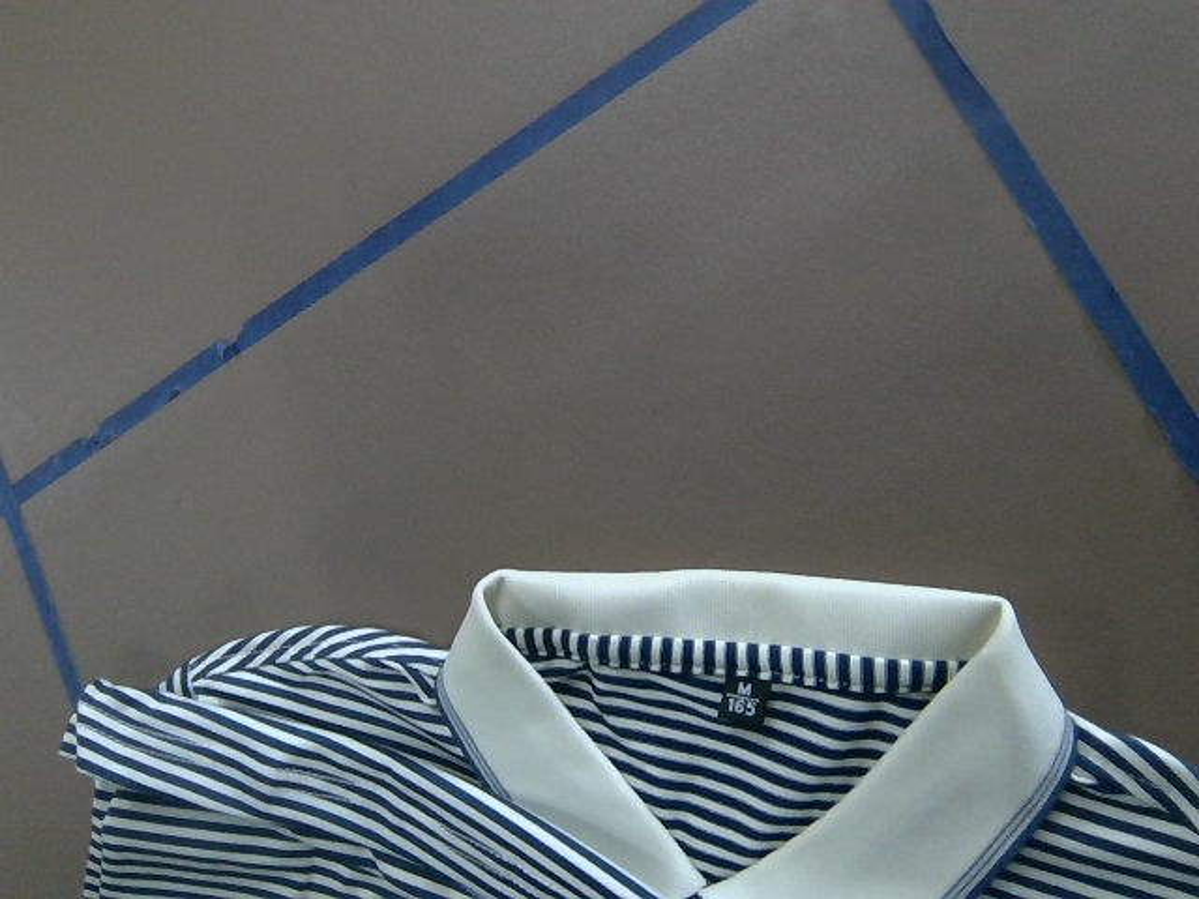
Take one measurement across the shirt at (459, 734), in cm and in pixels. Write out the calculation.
Real size ≈ 33.6 cm
Edges: (68, 734), (1117, 734)
Apparent size = 1117 - 68 = 1049 px
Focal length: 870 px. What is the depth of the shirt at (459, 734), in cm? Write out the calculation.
Distance = focal length × real size / apparent size = 870 × 33.6 / 1049 = 27.9 cm
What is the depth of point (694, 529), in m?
0.277
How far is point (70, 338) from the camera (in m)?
0.357
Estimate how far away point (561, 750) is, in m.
0.266
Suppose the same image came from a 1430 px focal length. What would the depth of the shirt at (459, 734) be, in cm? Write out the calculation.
Distance = focal length × real size / apparent size = 1430 × 33.6 / 1049 = 45.8 cm
